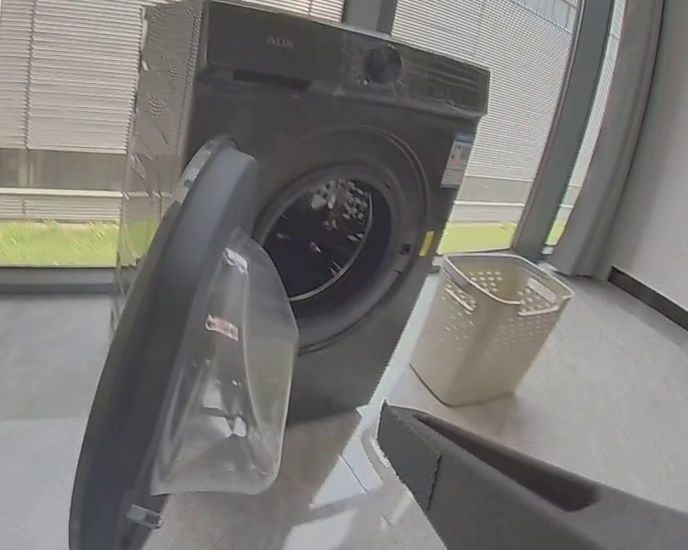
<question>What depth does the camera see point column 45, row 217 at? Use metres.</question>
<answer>Its depth is about 1.04 metres.</answer>
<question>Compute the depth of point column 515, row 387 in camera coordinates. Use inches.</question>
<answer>The depth is 56 inches.</answer>
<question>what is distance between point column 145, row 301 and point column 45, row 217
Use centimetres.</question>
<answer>It comes to 107 centimetres.</answer>
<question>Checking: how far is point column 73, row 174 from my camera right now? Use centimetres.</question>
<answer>102 centimetres or so.</answer>
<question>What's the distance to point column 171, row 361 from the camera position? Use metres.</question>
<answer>Roughly 0.27 metres from the viewpoint.</answer>
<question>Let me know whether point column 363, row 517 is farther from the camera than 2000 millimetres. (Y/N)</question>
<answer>N.</answer>
